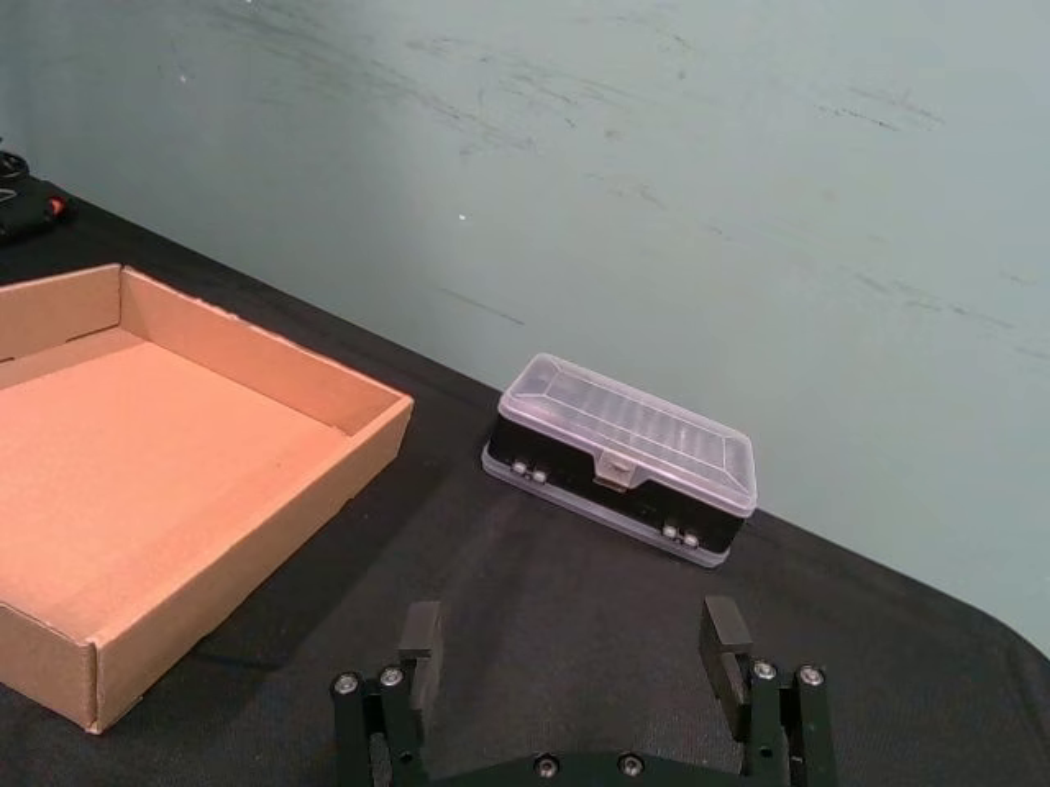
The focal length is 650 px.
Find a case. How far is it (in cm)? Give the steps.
Pixel: (625, 451)
Edges: (498, 403), (754, 514)
Span in pixels = sqrt((754 - 498)^2 + (514 - 403)^2) = 279 px
Actual span: about 15.6 cm
Depth = focal length * actual span / span in pixels = 650 * 15.6 / 279 = 36.3 cm
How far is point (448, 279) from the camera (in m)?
0.76
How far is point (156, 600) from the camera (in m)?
0.20
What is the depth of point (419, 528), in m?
0.33
